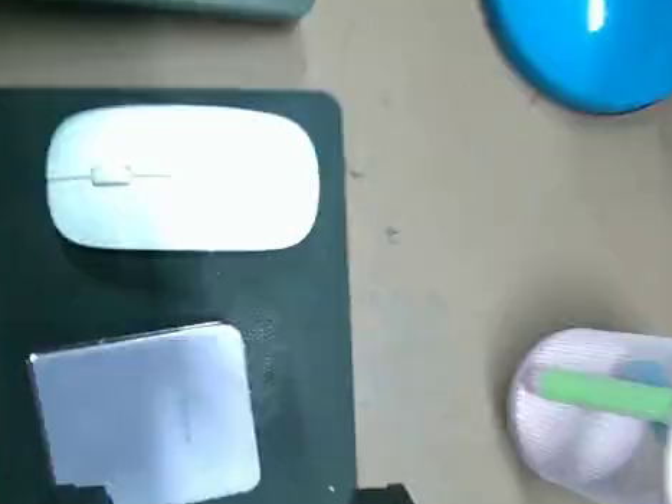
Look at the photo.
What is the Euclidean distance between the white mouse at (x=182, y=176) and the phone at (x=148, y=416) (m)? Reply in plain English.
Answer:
distance from the white mouse at (x=182, y=176) to the phone at (x=148, y=416) is roughly 0.101 m
